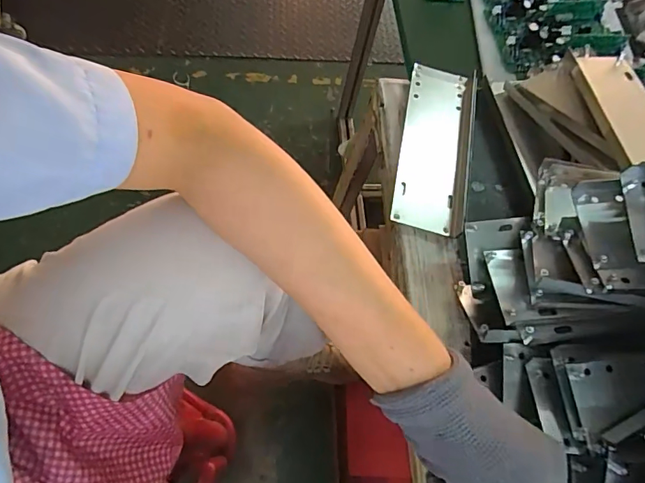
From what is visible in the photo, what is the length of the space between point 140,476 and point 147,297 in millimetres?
215

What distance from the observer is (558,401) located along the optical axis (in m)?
0.362

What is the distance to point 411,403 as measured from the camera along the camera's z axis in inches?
9.99

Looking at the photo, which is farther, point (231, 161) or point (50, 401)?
point (50, 401)

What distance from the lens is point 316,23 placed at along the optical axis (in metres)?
1.712

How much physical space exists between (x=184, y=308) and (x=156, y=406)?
5.65 inches

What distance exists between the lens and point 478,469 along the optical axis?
0.253 meters

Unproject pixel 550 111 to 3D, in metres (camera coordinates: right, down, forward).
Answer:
(0.232, -0.134, 0.480)

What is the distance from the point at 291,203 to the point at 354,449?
21.28 inches

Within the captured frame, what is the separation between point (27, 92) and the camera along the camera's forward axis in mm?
195

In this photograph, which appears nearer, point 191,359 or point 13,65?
point 13,65

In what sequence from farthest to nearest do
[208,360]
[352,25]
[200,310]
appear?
1. [352,25]
2. [208,360]
3. [200,310]

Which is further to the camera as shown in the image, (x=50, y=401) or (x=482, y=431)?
(x=50, y=401)

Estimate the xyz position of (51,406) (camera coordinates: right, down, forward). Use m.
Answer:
(-0.225, 0.136, 0.375)

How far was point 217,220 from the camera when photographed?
284 millimetres

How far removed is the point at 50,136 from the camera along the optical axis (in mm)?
200

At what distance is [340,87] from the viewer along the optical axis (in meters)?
1.531

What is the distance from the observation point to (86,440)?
15.50 inches

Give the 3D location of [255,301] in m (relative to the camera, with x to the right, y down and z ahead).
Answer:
(-0.048, 0.042, 0.326)

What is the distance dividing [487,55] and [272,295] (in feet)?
1.576

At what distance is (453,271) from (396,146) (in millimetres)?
136

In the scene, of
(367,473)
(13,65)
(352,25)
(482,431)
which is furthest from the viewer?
(352,25)

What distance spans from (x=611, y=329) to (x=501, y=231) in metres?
0.105
